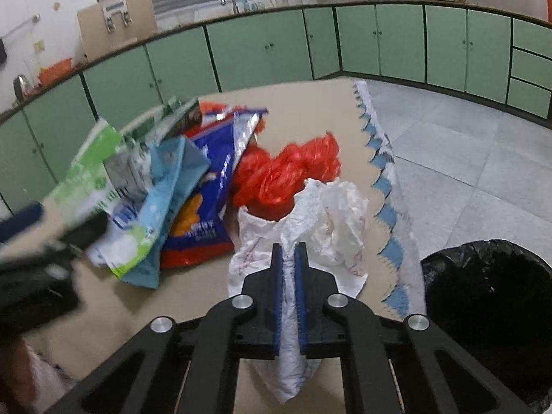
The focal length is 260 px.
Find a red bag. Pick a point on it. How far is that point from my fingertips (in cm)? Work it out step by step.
Where the fingertips would meet: pixel (291, 255), depth ≈ 12.9 cm
Red bag: pixel (265, 184), depth ≈ 19.9 cm
Ahead = object depth − fingertip depth = 19.9 − 12.9 = 7.0 cm
Right of the fingertips ≈ -1.9 cm
Down from the fingertips ≈ -3.6 cm
Total distance = √(ahead² + right² + down²) = √(7.0² + (-1.9)² + (-3.6)²) = 8.1 cm
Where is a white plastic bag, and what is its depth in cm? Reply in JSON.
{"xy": [326, 219], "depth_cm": 14.3}
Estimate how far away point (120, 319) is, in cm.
15.3
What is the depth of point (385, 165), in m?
0.246
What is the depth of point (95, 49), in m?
1.220
